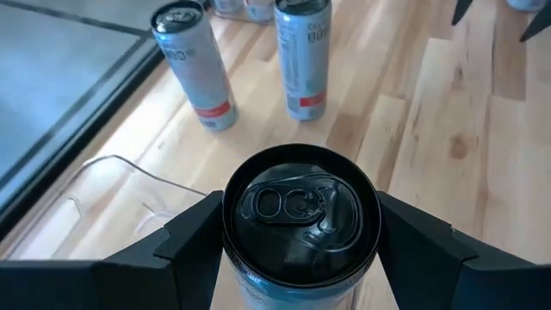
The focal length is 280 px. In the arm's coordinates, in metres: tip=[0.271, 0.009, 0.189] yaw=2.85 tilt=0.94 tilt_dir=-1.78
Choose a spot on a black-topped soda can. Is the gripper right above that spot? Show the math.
Black-topped soda can: pixel (303, 210)
Spot straight below the gripper: (303, 206)
Offset right in the image ≈ 0.000 m
Offset up in the image ≈ -0.007 m
Image right, in the arm's axes = (cos(yaw), sin(yaw)) = (cos(2.85), sin(2.85)) = (-0.958, 0.287)
Image up, in the arm's axes = (-sin(yaw), cos(yaw)) = (-0.287, -0.958)
Move = offset right · image right + offset up · image up = 0.000 · (-0.958, 0.287) + (-0.007) · (-0.287, -0.958) = (0.002, 0.007) m
Target = tip + move = (0.271, 0.009) + (0.002, 0.007) = (0.273, 0.016) m
Length of the move = √(0.002² + 0.007²) = 0.007 m
Lined up (within 0.02 m)? 0.007 < 0.02, so yes
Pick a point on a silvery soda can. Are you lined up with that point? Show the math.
Silvery soda can: pixel (182, 30)
Spot straight below the gripper: (303, 206)
Offset right in the image ≈ -0.106 m
Offset up in the image ≈ 0.204 m
Image right, in the arm's axes = (cos(yaw), sin(yaw)) = (cos(2.85), sin(2.85)) = (-0.958, 0.287)
Image up, in the arm's axes = (-sin(yaw), cos(yaw)) = (-0.287, -0.958)
Move = offset right · image right + offset up · image up = -0.106 · (-0.958, 0.287) + 0.204 · (-0.287, -0.958) = (0.043, -0.226) m
Target = tip + move = (0.271, 0.009) + (0.043, -0.226) = (0.314, -0.217) m
Length of the move = √(0.043² + (-0.226)²) = 0.230 m
Lined up (within 0.02 m)? 0.230 ≥ 0.02, so no
